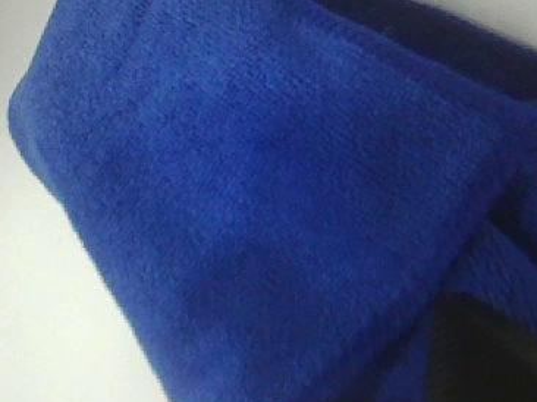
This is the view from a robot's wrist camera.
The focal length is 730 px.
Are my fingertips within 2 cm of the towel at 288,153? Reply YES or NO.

NO.

